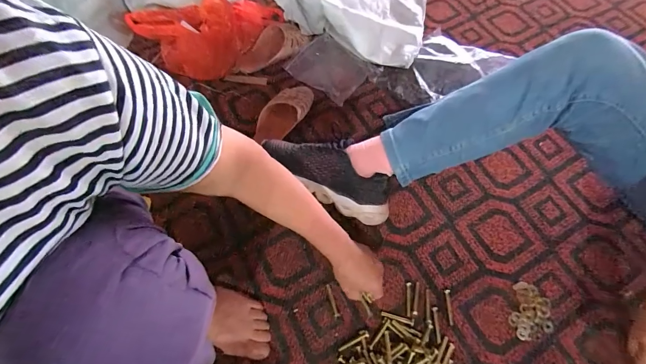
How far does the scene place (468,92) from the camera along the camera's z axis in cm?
51.6

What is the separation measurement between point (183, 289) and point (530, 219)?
620mm

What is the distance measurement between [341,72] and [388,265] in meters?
0.46

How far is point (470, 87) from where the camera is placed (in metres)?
0.52

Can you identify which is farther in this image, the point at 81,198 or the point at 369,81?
the point at 369,81

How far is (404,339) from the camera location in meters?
0.50

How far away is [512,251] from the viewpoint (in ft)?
1.88

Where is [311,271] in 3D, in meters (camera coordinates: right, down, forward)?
(-0.021, 0.156, 0.559)

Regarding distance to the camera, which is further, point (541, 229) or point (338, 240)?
point (541, 229)

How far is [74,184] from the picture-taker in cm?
21.2

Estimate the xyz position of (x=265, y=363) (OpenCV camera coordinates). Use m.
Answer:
(-0.090, 0.282, 0.495)

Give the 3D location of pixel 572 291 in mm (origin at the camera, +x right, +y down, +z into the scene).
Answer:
(427, 187, 543)

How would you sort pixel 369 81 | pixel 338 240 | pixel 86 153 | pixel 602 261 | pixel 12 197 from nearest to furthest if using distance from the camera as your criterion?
1. pixel 12 197
2. pixel 86 153
3. pixel 338 240
4. pixel 602 261
5. pixel 369 81

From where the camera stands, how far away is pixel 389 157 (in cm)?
54.2

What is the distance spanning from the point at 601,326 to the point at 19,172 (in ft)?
2.47

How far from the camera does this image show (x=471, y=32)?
82.2cm

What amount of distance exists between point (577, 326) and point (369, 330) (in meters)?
0.34

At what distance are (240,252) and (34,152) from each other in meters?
0.43

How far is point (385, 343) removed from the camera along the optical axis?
0.50 metres

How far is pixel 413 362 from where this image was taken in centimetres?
47.6

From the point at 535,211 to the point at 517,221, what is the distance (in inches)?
1.78

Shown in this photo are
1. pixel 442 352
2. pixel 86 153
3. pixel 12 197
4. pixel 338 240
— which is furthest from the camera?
pixel 442 352

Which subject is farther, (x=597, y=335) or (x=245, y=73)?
(x=245, y=73)
